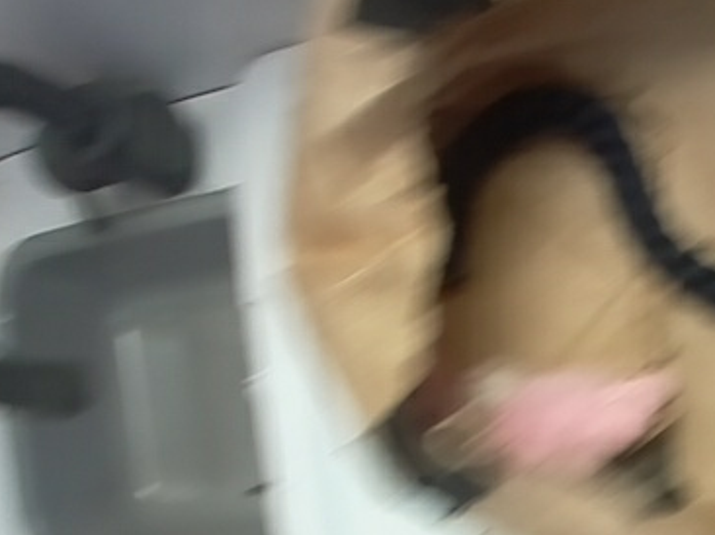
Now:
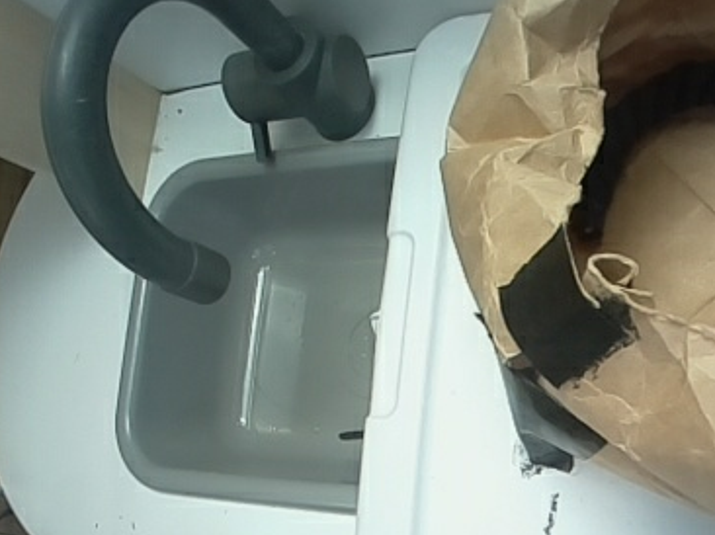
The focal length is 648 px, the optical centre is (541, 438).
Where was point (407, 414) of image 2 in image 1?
[315, 488]
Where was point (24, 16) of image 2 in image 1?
out of view
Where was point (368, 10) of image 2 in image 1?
[170, 58]
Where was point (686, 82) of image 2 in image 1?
[524, 110]
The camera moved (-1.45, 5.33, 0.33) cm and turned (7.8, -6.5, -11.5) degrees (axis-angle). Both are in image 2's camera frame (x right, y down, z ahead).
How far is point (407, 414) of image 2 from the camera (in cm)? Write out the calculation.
Match in image 1: (315, 488)
Lens distortion: small
Without the rotation = (315, 488) rotated by (-7.8, 6.5, 11.5) degrees = (378, 536)
Disparity in y = 536 − 414 = 122 px
Pixels from centre = 536 − 438 = 98 px
Depth = (focal length × move down − pixels from centre × move ahead) ÷ disparity = (648 × 5.33 − 98 × 0.33) ÷ 122 = (3453.84 − 32.34) ÷ 122 = 3421.5 ÷ 122 = 28.0 cm
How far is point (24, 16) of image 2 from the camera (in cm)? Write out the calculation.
Match in image 1: out of view, so can't triangulate
Estimated depth ≈ 31.4 cm
